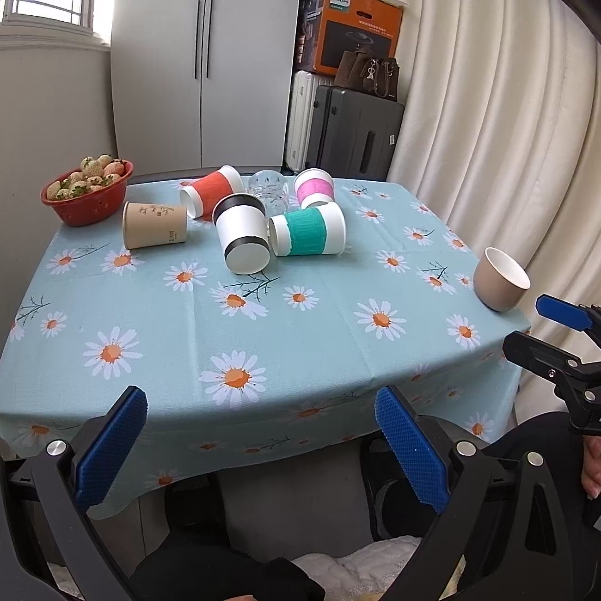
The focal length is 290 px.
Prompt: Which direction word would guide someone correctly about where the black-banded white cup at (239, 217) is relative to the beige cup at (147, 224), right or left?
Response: right

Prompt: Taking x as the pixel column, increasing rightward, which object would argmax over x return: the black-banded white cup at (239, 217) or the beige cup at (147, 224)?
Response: the black-banded white cup

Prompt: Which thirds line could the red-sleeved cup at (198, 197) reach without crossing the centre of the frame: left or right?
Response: left

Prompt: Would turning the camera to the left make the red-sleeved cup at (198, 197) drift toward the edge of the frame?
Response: no

